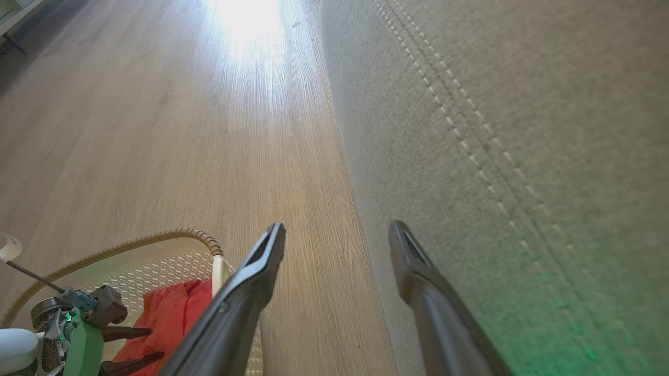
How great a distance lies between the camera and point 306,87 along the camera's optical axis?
693mm

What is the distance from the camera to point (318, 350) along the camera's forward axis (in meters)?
0.357

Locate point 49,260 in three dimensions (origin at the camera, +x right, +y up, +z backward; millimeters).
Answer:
(-598, -153, -521)

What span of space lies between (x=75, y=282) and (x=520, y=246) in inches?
17.61

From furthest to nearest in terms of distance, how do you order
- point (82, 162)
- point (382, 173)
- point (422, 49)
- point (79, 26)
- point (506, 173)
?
point (79, 26)
point (82, 162)
point (382, 173)
point (422, 49)
point (506, 173)

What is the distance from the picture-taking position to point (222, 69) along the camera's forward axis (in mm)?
815

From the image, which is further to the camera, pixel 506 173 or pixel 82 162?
pixel 82 162

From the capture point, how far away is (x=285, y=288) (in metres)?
0.410

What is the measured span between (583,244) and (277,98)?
700 millimetres

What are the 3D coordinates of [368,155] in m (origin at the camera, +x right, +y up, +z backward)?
(0.025, 0.023, -0.185)

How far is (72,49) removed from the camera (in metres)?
1.175

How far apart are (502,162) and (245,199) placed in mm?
494

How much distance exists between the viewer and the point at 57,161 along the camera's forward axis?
70.7cm

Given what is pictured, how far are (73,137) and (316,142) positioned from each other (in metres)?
0.770

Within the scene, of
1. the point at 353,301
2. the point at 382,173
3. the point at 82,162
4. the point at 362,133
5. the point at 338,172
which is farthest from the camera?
the point at 82,162

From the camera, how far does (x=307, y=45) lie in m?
0.809

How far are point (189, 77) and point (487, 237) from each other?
97.0 centimetres

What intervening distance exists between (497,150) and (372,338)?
1.139 ft

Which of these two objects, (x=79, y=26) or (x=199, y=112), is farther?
(x=79, y=26)

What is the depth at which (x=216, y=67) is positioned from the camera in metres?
0.824

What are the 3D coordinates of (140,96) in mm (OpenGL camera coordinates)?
(-611, 292, -811)

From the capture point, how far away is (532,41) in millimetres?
86

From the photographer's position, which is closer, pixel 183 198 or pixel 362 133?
pixel 362 133
